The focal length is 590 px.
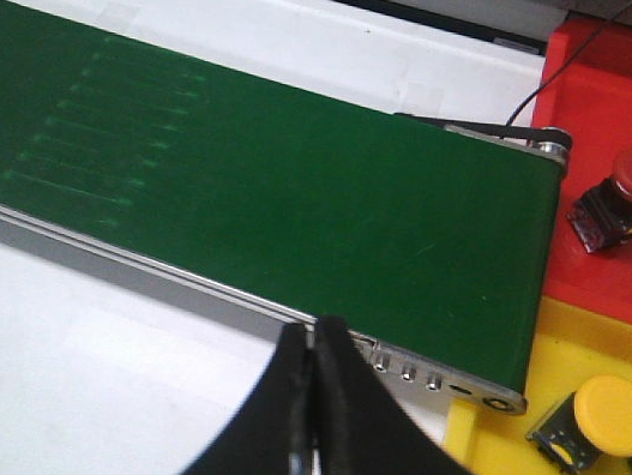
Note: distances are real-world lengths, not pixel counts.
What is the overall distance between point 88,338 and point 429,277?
218 millimetres

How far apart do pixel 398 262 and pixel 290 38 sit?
0.263m

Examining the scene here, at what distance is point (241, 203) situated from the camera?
349 mm

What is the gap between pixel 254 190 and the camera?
0.353m

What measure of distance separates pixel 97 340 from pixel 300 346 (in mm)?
315

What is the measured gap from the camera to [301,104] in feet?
1.258

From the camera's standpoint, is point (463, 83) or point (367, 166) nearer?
point (367, 166)

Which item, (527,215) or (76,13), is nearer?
(527,215)

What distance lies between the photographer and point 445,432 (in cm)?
33.5

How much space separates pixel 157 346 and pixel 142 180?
4.19 inches

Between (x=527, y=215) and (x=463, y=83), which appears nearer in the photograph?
(x=527, y=215)

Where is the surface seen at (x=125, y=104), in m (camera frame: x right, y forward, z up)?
(-0.124, 0.381, 0.086)

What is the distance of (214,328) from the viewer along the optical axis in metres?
0.386

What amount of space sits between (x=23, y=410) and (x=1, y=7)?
0.280 metres

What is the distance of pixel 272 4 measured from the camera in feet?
1.726

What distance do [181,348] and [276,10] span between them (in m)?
0.314

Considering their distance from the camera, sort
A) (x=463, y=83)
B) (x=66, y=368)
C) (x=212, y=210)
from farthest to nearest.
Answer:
(x=463, y=83), (x=66, y=368), (x=212, y=210)

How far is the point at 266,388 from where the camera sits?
88 millimetres

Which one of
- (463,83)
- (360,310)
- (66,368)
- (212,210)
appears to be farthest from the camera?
(463,83)

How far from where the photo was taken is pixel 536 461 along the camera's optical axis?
352mm

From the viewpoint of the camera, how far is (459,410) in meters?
0.337

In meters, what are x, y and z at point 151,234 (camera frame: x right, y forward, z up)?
(-0.094, 0.338, 0.002)

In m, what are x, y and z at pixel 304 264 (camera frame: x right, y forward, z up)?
(-0.007, 0.332, -0.015)
